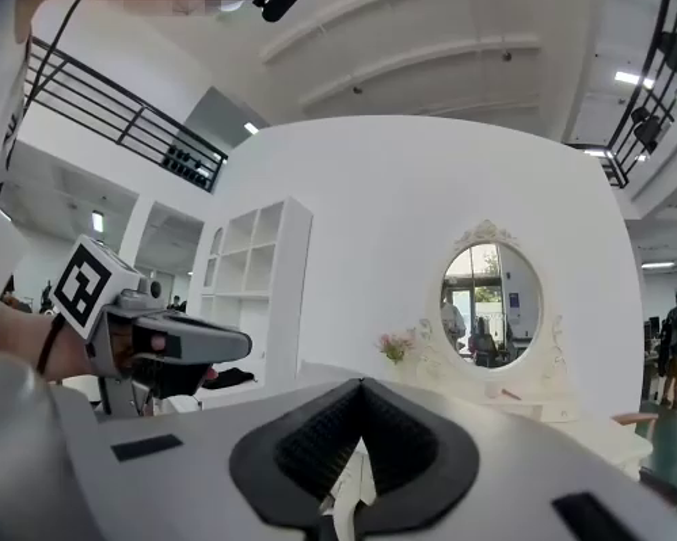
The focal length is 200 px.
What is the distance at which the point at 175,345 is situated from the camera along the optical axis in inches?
5.50

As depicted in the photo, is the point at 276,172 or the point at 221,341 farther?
the point at 276,172

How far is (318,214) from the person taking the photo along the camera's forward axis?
145.9cm

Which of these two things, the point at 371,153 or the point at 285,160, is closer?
the point at 371,153

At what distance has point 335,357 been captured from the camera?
1.08 meters

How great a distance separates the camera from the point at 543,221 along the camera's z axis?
2.213 feet

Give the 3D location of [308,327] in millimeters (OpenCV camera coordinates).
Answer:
(-188, 352, 1245)

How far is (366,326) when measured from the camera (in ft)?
3.39

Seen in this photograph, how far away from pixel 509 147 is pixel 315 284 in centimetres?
144.9

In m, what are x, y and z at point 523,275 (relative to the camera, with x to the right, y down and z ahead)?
(0.818, 0.018, 0.706)

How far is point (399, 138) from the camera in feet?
4.12

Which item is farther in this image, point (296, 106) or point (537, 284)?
point (296, 106)

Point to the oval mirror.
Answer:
(490, 304)

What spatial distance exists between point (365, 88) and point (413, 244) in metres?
4.59

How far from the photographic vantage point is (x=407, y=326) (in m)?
0.92

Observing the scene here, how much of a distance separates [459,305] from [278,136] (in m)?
2.62

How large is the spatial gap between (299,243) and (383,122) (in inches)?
45.16

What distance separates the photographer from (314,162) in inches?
65.97
